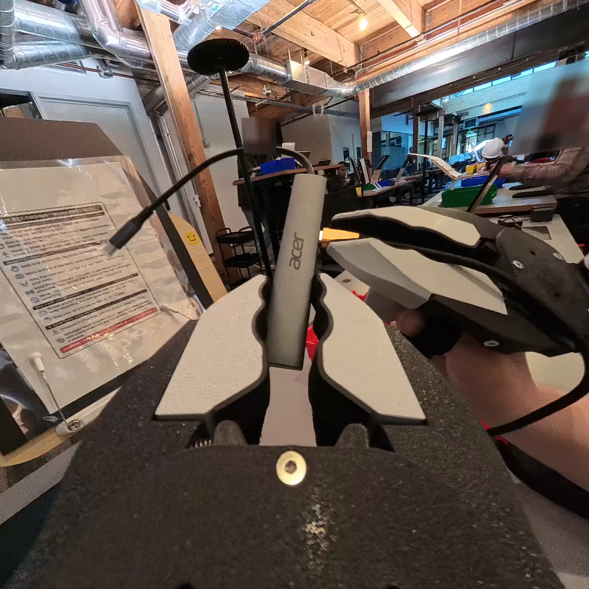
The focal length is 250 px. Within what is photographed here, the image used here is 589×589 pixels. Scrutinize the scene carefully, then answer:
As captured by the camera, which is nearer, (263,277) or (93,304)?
(263,277)

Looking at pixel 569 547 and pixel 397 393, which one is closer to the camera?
pixel 397 393

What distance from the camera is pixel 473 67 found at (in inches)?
178.40

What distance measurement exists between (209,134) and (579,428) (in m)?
5.957

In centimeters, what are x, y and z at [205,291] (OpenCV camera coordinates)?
(-15.9, -0.5, 43.8)

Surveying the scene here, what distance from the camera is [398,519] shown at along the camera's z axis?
0.043 metres

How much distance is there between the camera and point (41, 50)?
2.269 metres

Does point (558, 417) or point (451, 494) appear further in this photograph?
point (558, 417)

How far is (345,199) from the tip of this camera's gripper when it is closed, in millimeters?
1627

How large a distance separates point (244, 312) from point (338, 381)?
4.5 cm

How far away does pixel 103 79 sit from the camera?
302.4cm

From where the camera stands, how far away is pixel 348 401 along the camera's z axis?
2.61 inches

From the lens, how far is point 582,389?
132 millimetres

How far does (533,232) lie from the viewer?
1.151 metres

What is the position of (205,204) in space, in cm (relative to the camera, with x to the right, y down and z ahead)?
(-104.4, -105.5, 290.4)

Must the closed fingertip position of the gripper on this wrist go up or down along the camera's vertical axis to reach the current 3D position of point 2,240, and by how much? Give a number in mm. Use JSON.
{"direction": "up", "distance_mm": 53}

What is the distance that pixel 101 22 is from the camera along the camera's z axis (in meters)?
2.130

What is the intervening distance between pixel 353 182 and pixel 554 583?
4.343 m

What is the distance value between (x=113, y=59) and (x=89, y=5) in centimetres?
77.9

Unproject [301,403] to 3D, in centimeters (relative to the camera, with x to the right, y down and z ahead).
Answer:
(1.2, 19.2, 43.6)

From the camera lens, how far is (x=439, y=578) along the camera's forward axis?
0.037 m

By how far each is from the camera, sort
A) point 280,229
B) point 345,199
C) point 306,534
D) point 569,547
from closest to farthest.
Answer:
point 306,534 → point 569,547 → point 345,199 → point 280,229

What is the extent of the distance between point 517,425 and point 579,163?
6.604 ft

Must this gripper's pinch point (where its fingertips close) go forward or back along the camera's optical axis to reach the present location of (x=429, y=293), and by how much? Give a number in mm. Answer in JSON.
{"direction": "back", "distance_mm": 27}

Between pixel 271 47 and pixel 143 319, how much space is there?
6010 mm

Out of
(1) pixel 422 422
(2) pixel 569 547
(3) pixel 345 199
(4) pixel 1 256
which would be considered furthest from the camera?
(3) pixel 345 199

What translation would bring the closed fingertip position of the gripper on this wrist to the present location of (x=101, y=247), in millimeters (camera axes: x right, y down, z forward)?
(-268, -58, 201)
